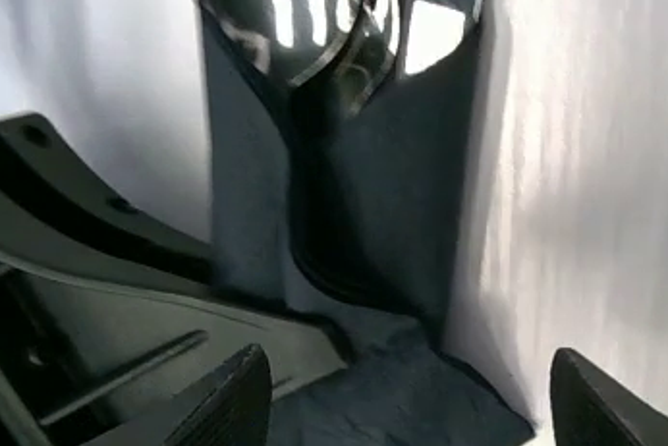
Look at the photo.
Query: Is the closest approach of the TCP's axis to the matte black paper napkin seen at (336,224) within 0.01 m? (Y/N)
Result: N
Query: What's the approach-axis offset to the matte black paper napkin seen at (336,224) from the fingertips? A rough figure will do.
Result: 5 cm
